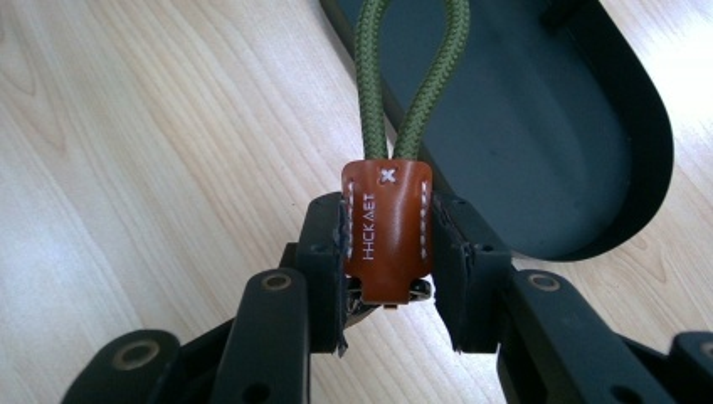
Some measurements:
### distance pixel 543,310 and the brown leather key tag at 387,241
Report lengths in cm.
Straight line: 3.9 centimetres.

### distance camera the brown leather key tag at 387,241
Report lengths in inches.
About 3.5 inches.

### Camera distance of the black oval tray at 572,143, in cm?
Looks like 25.1 centimetres.

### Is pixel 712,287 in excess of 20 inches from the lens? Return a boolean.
false

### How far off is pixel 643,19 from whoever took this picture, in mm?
Depth: 272 millimetres.

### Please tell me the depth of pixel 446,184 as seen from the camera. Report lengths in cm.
The depth is 21.2 centimetres.

